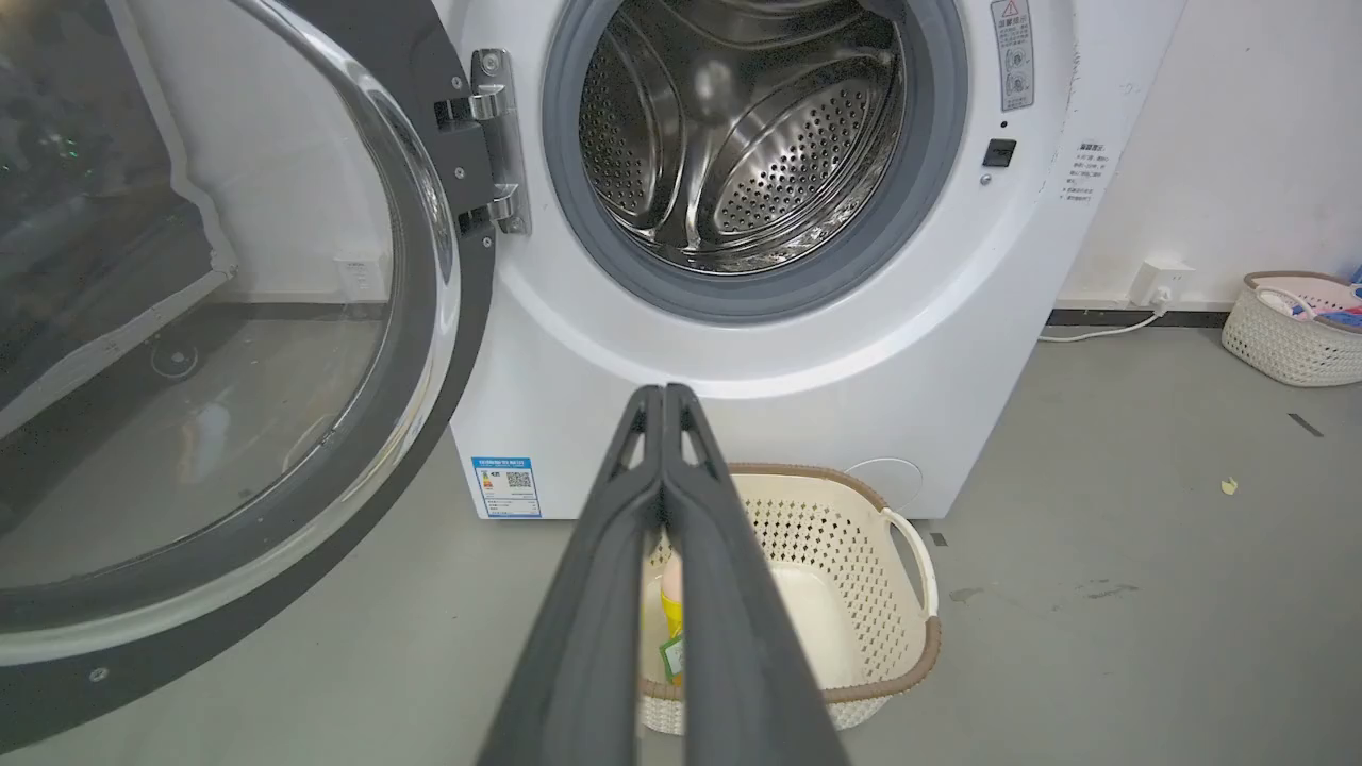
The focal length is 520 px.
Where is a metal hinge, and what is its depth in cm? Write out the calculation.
Pixel: (494, 113)
Opposite edges: (484, 49), (508, 233)
Span in the image = √((508 - 484)² + (233 - 49)²) = 186 px
Physical span ≈ 13.9 cm
Depth = focal length × physical span / span in the image = 520 × 13.9 / 186 = 38.9 cm
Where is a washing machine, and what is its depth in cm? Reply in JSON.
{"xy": [527, 205], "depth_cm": 44.1}
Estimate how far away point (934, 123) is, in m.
0.404
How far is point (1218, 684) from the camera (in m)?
0.522
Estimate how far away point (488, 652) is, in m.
0.555
